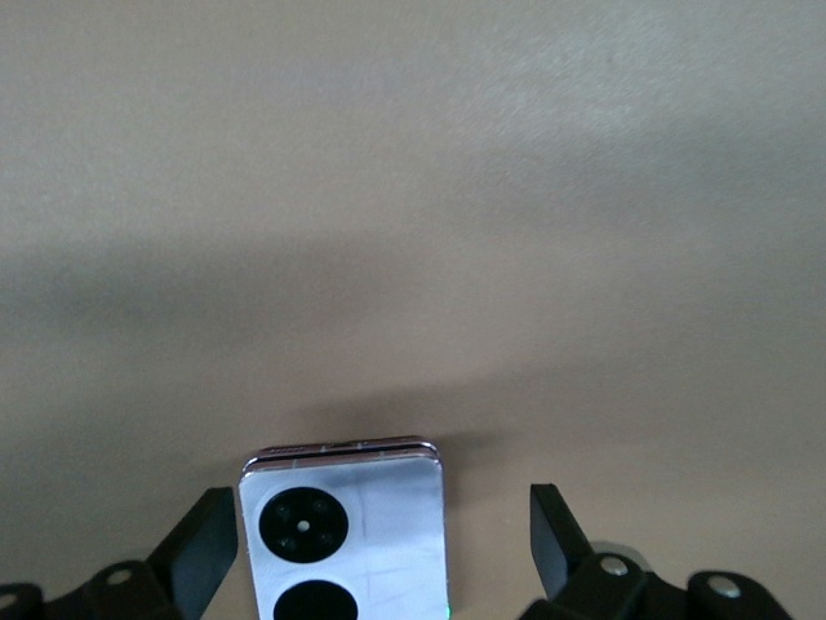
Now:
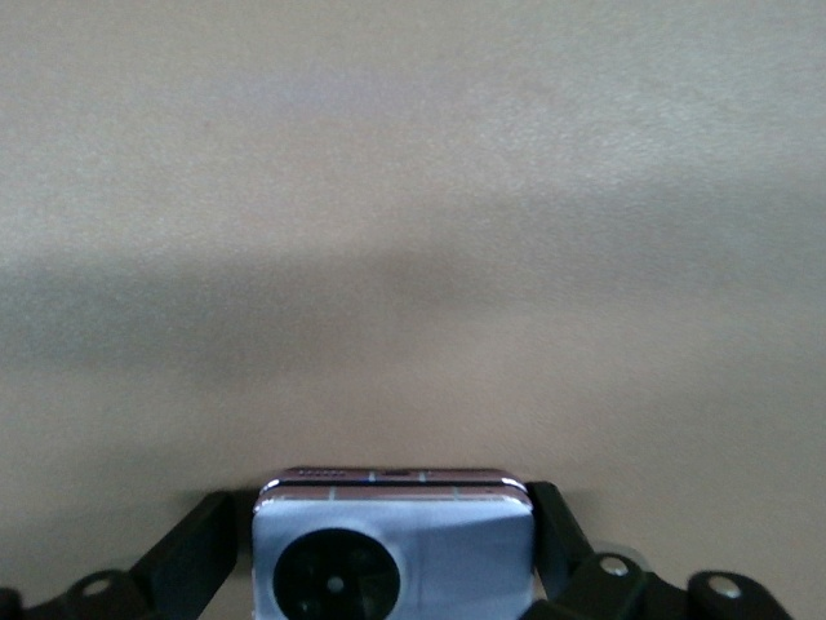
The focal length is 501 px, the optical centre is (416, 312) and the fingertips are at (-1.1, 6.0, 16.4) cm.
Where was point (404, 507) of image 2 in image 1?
[345, 468]
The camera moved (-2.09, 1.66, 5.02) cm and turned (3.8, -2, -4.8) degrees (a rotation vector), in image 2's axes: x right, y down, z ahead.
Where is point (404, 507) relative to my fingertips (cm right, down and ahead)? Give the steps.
Match in image 1: (345, 468)
Lens distortion: small
With the camera's turn undone = (345, 468) rotated by (-3.8, 2, 4.8) degrees = (347, 498)
Parallax in x = 347 − 404 = -57 px
Pixels from centre = 347 − 416 = -69 px
Depth = (focal length × move right − pixels from centre × move ahead) / parallax = (501 × (-2.09) − (-69) × 5.02) / (-57) = (-1047.09 − (-346.38)) / (-57) = -700.71 / (-57) = 12.3 cm
Right of the camera = (x − centre x) × depth / focal length = (404 − 416) × 12.3 / 501 = -0.3 cm
Down from the camera = (y − centre y) × depth / focal length = (507 − 312) × 12.3 / 501 = 4.8 cm
Offset = (right, down, depth) − fingertips = (-0.3, 4.8, 12.3) − (-1.1, 6.0, 16.4) = (0.8, -1.2, -4.1) cm
Between the fingers? maybe
